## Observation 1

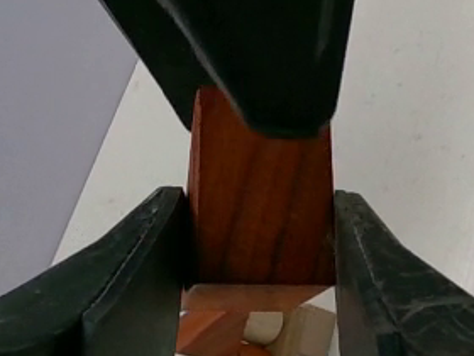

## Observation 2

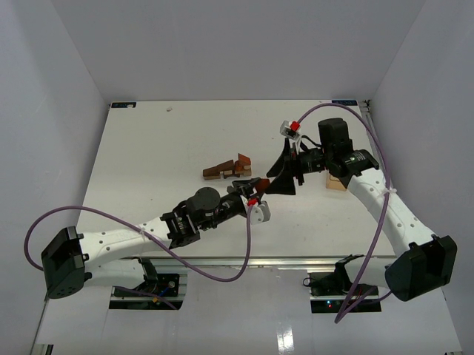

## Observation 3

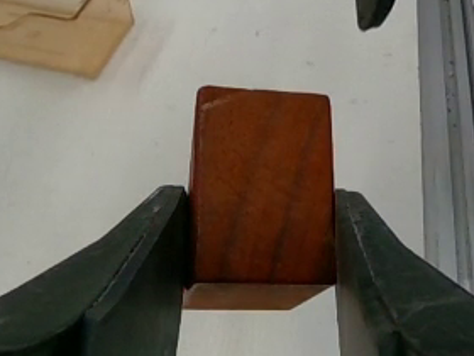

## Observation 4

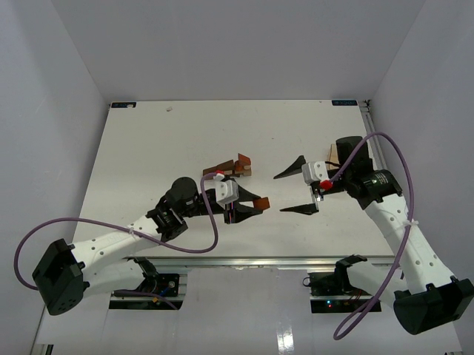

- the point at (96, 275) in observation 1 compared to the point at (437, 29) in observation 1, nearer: The point at (96, 275) in observation 1
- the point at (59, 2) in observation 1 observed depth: 0.71 metres
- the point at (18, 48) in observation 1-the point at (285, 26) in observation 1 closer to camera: The point at (285, 26) in observation 1
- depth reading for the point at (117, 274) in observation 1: 0.10 metres
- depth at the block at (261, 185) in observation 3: 0.14 metres
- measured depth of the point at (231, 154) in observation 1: 0.14 metres
